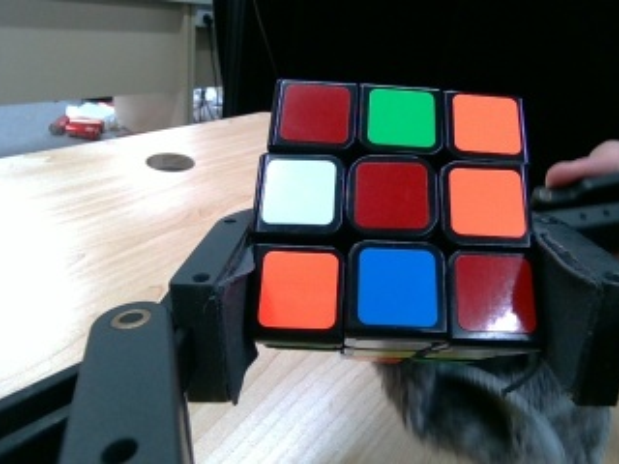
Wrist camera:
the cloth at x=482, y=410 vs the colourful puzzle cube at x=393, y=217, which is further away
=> cloth
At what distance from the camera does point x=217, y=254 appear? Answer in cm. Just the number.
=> 8.4
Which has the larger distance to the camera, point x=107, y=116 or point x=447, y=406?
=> point x=107, y=116
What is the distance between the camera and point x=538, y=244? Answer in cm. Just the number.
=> 8.4
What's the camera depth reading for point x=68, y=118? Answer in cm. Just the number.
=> 207.4
